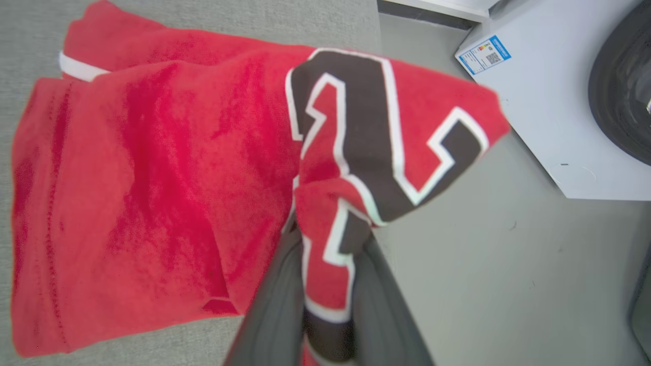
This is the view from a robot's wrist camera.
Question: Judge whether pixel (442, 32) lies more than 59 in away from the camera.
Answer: no

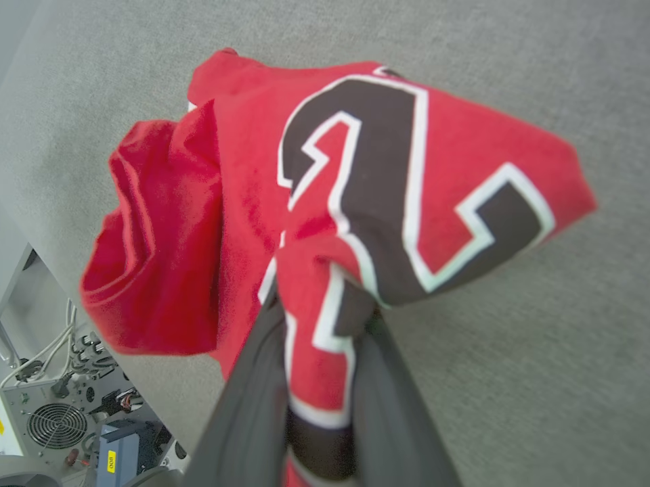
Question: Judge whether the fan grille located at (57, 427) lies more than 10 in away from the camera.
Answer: yes

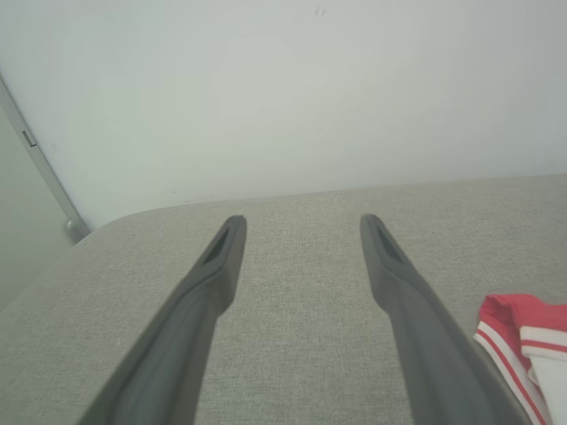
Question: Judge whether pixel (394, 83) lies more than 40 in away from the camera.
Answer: no

